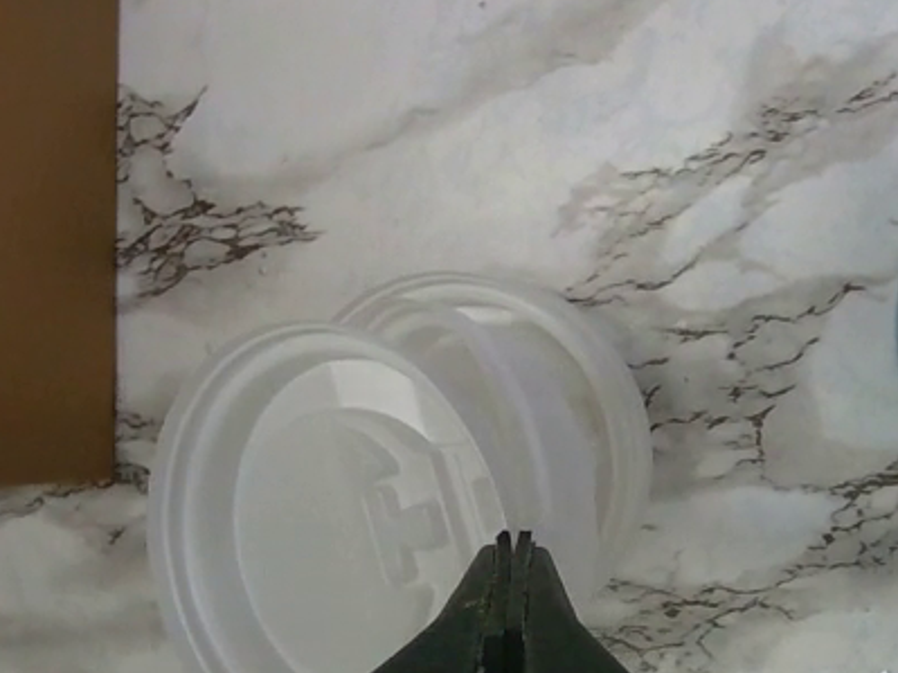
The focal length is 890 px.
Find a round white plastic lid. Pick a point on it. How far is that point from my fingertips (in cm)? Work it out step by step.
Where the fingertips would meet: at (516, 572), depth ≈ 14.9 cm
Round white plastic lid: at (325, 507), depth ≈ 19.6 cm
Ahead = object depth − fingertip depth = 19.6 − 14.9 = 4.7 cm
Right of the fingertips ≈ -4.4 cm
Down from the fingertips ≈ -0.8 cm
Total distance = √(ahead² + right² + down²) = √(4.7² + (-4.4)² + (-0.8)²) = 6.5 cm
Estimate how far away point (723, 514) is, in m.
0.232
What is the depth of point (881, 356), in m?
0.221
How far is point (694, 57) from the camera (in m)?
0.229
